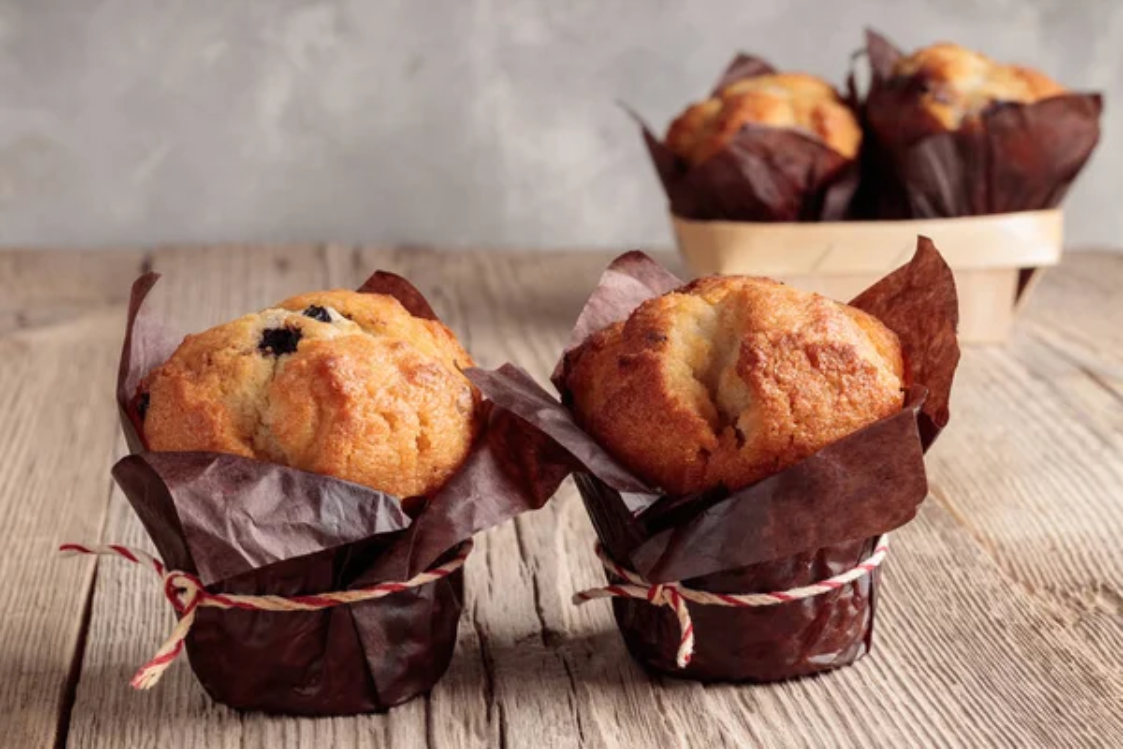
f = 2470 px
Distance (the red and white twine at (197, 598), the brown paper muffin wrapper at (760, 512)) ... 4.9 inches
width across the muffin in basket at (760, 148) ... 2.9 inches
